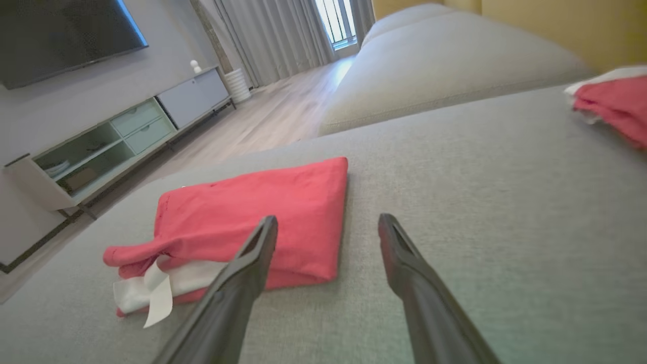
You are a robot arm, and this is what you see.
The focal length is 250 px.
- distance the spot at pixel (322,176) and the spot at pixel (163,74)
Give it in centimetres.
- Around 305 centimeters.
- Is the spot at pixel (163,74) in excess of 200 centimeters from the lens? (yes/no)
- Yes.
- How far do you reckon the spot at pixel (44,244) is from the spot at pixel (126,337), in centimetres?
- Around 219 centimeters.
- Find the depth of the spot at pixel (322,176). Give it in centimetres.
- Around 23 centimeters.
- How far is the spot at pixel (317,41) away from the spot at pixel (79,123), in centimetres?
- Around 275 centimeters.
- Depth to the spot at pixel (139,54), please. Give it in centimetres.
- Around 226 centimeters.
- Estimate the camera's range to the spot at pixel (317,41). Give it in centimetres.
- Around 326 centimeters.
